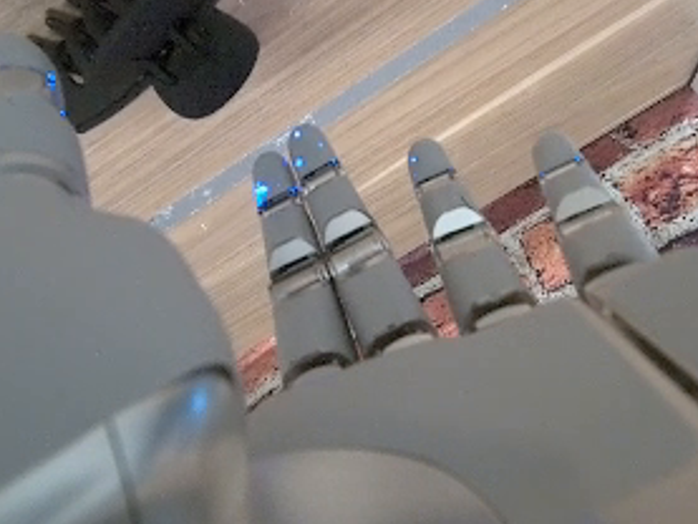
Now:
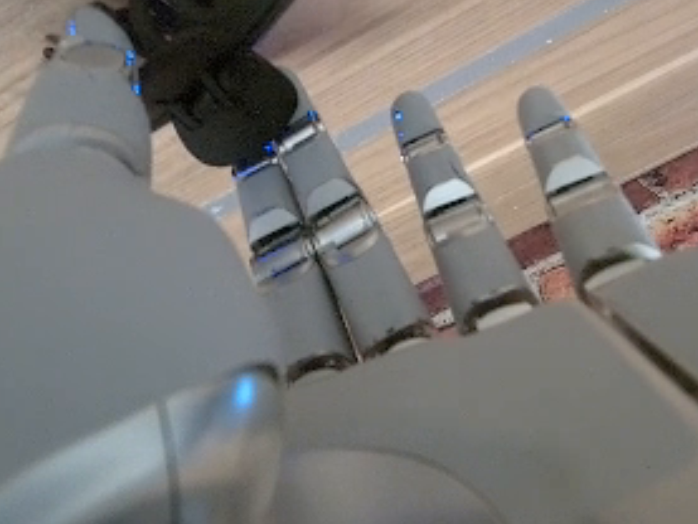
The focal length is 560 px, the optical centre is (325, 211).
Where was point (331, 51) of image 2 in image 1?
[300, 32]
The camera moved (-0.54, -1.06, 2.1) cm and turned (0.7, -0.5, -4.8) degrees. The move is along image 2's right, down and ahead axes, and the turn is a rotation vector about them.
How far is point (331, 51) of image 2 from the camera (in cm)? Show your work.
In image 1: (300, 32)
Lens distortion: small, but non-square pixels can throw off triangulation
Estimated depth ≈ 23.4 cm
